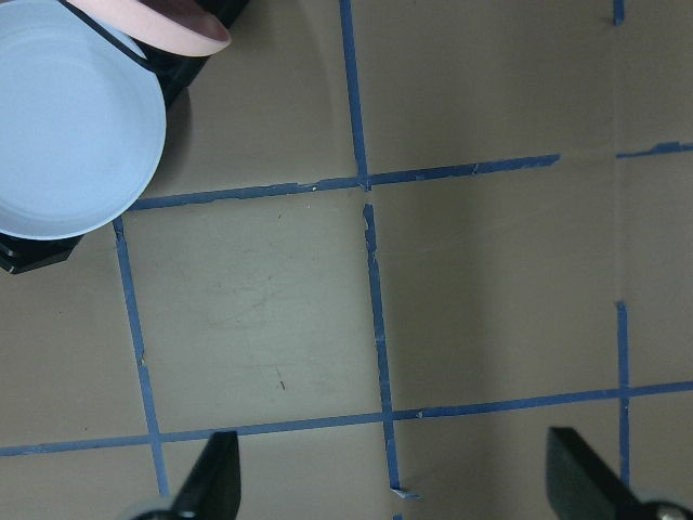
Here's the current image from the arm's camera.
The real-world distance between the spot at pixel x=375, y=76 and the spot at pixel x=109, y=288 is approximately 328 mm.
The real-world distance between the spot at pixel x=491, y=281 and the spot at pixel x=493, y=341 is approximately 62 mm.
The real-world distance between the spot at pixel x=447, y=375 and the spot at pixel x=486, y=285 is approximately 99 mm.
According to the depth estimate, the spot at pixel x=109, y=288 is 496 mm from the camera.
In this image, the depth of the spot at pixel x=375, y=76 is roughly 459 mm.
